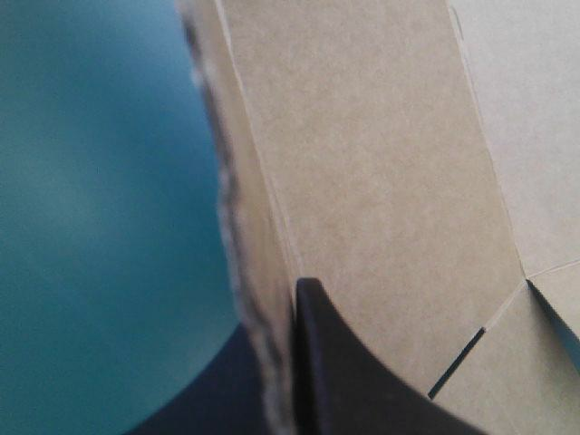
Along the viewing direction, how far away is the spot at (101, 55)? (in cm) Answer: 31.6
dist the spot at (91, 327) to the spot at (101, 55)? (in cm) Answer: 19.0
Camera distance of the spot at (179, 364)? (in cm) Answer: 30.7
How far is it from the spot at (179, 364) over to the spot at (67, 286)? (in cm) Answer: 9.6
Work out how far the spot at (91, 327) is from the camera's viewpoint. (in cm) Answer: 31.4
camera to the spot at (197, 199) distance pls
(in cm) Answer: 30.7
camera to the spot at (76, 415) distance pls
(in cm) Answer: 31.4
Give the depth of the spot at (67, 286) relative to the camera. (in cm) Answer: 31.7
